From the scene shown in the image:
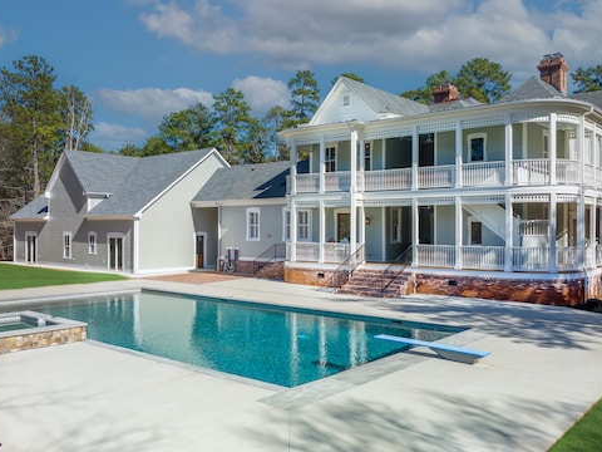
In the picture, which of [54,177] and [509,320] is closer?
[509,320]

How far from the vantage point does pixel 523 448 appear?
614cm

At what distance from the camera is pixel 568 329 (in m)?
13.5

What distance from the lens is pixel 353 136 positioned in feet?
74.3

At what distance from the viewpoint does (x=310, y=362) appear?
38.8 feet

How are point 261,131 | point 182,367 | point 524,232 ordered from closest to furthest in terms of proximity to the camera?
point 182,367 < point 524,232 < point 261,131

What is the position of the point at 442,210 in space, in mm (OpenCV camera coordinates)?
(6032, -670, 22596)

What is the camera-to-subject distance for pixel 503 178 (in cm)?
1921

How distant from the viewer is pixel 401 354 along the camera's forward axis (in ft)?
36.5

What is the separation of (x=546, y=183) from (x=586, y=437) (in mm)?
13614

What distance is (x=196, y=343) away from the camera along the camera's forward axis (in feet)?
44.5

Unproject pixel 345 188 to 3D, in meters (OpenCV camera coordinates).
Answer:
(1.95, -1.62, 23.16)

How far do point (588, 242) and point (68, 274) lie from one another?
2449 cm

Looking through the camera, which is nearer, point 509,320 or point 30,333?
point 30,333

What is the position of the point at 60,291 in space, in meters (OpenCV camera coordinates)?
(-9.82, 2.69, 21.70)

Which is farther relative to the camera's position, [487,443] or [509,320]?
[509,320]

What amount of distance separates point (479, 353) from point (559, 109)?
12142 mm

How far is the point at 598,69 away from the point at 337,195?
3055cm

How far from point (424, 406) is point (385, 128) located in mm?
16277

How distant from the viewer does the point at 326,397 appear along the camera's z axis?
8.09 metres

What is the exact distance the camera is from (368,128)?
2283cm

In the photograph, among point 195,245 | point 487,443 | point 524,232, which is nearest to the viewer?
point 487,443

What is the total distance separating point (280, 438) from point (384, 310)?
404 inches
